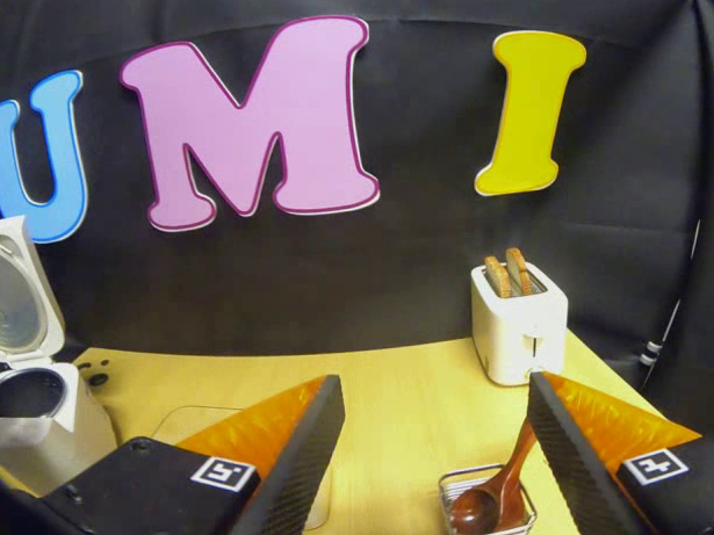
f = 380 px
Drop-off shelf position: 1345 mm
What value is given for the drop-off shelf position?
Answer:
The drop-off shelf position is 1345 mm.
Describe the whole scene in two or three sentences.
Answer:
A light wooden table stands in front of a black cloth backdrop with large blue, pink and yellow letters on it. On the table are a white toaster with two slices of bread, a white appliance with its lid open, and a small wire basket holding a reddish-brown spoon. Two gripper fingers with orange parts reach in from the bottom of the picture.
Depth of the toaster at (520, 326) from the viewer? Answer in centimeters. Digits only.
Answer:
48.6
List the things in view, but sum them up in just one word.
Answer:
Kitchenware
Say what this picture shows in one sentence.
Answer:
The picture shows a gripper over a wooden table with a toaster, an open white appliance and a spoon in a wire basket, with big colorful letters on a black backdrop behind.
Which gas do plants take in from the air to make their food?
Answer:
Plants take in carbon dioxide to make their food.
